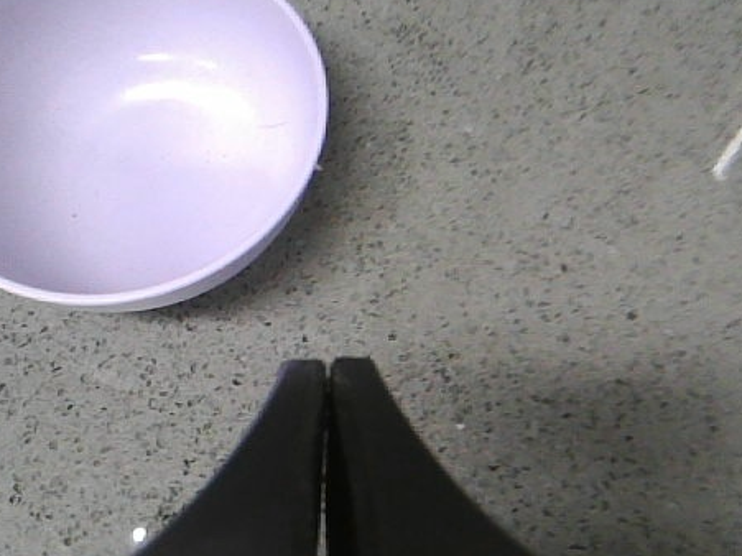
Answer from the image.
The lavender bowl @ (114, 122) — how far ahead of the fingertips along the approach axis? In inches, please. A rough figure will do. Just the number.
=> 8
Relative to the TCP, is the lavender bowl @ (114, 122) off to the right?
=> No
